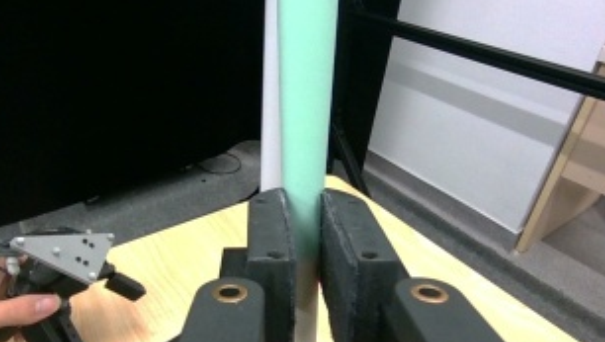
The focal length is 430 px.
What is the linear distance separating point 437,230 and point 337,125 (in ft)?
1.800

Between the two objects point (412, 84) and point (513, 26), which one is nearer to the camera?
point (513, 26)

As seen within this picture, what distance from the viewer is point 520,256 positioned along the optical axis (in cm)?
154.8

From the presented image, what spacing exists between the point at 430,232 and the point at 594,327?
0.553 meters

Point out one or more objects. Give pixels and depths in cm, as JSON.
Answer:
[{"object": "teal handle", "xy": [307, 87], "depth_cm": 8.9}]

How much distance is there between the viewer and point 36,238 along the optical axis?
1.085ft

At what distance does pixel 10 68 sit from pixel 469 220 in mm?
1618

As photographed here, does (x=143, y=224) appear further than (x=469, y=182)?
No

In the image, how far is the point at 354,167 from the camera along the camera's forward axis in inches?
57.19

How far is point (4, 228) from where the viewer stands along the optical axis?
4.504ft

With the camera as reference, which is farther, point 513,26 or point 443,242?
point 443,242

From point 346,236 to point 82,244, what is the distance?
0.352 m

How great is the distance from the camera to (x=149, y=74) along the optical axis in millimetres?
1471

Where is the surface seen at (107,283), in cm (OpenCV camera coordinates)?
(-20.8, 12.0, 43.5)

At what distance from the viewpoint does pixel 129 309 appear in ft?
1.571

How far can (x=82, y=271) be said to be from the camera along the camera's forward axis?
1.160 feet

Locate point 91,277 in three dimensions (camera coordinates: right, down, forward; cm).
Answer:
(-18.4, 9.3, 35.5)

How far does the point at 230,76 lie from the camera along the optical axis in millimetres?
1691
